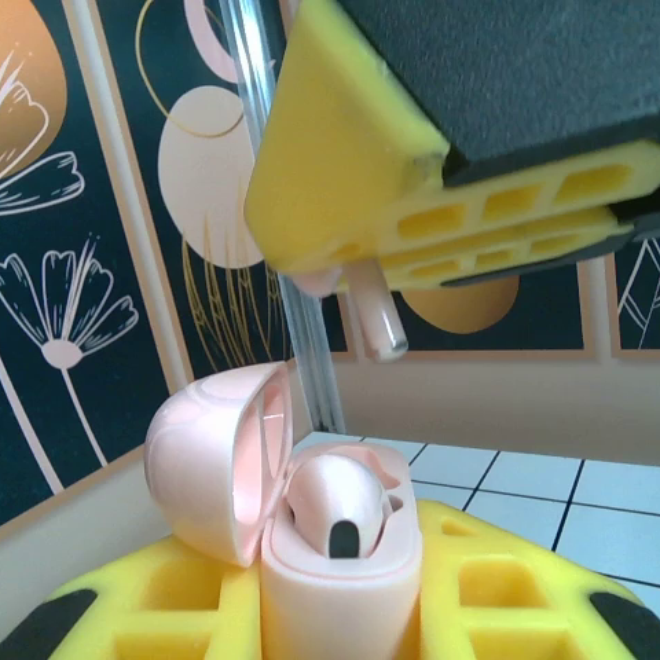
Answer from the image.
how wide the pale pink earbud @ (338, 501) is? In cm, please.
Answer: 1.4cm
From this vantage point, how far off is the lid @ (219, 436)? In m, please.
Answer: 0.073m
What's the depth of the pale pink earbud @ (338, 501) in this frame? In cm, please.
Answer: 7.4cm
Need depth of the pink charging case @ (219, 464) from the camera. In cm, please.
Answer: 7.1cm
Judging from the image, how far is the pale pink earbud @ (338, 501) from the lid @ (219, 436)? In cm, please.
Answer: 1.8cm
